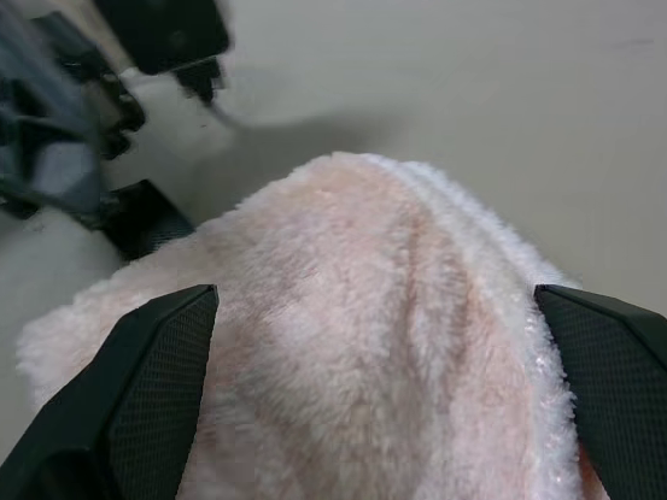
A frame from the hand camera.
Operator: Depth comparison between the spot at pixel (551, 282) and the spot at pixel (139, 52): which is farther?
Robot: the spot at pixel (139, 52)
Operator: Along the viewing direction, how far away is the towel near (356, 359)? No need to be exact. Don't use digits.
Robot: ninety-two millimetres
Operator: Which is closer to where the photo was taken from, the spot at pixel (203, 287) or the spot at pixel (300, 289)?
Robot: the spot at pixel (203, 287)
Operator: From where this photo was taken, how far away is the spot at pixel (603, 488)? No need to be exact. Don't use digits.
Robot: eighty-one millimetres
